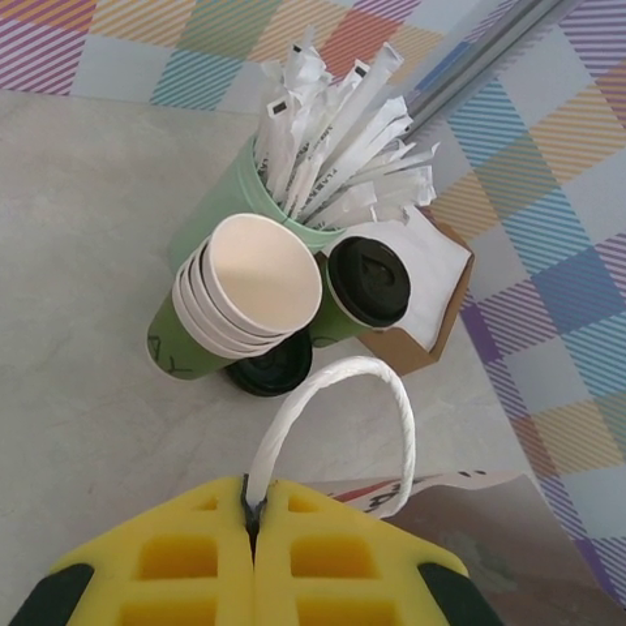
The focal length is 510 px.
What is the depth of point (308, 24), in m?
0.540
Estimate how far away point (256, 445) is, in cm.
46.5
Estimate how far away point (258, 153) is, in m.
0.374
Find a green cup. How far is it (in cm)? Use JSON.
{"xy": [178, 355], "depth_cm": 40.0}
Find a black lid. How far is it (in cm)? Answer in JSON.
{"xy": [369, 279], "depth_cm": 44.7}
